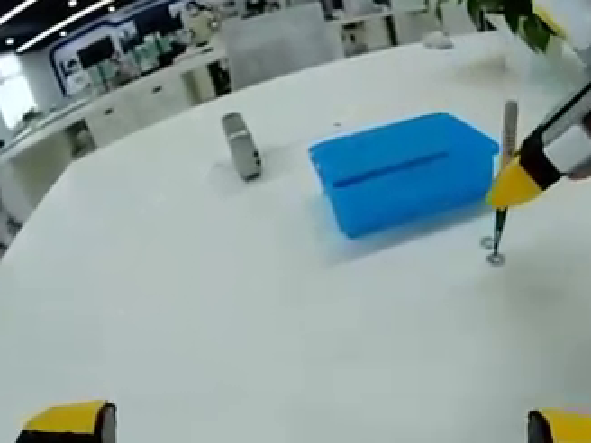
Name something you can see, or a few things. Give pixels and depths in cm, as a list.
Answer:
- tweezers [509,141]: 23.4 cm

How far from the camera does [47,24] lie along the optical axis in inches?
166.36

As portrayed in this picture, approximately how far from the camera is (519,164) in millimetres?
211

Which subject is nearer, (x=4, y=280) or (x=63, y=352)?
(x=63, y=352)

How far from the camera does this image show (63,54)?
466.5 cm

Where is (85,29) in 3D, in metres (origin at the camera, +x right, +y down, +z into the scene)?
(-3.185, -2.827, 4.548)

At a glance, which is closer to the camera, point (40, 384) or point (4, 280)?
point (40, 384)

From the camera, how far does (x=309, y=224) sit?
1.271 ft

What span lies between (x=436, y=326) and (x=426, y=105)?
1.471ft

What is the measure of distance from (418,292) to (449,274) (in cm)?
3.0

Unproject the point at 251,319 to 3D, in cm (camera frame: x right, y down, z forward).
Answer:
(-3.6, 7.8, 29.8)

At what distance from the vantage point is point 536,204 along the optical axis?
308mm

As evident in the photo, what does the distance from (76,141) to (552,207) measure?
3.928 metres

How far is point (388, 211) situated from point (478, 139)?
12.8 cm

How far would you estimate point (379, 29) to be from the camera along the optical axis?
3.436m

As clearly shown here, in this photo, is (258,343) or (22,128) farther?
(22,128)

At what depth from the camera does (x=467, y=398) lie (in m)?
0.190

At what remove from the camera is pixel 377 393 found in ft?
0.699
